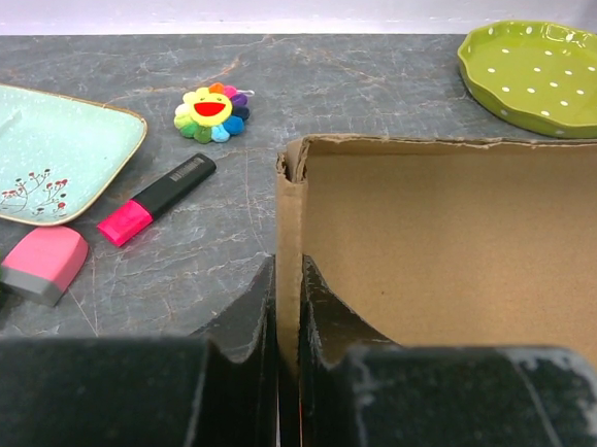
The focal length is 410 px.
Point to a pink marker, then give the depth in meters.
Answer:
[157, 200], 0.315 meters

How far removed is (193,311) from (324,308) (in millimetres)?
198

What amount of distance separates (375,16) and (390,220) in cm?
43.7

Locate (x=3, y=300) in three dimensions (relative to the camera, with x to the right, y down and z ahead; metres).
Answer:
(-0.205, 0.053, 0.277)

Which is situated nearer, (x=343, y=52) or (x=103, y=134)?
(x=103, y=134)

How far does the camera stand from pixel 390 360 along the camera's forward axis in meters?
0.034

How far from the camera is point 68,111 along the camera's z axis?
0.367m

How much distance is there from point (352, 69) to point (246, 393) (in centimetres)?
44.7

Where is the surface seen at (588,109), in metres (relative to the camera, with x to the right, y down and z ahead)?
(0.286, -0.113, 0.395)

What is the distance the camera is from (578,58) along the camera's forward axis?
1.477 feet

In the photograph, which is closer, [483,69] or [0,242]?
[0,242]

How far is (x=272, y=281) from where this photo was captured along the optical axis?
0.375 ft

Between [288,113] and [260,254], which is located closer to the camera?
[260,254]

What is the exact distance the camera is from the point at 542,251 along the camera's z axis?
169mm

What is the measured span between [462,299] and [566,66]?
1.356 ft

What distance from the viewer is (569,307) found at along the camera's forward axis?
0.558ft

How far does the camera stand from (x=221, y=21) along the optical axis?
50.2 cm

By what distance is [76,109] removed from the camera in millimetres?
365
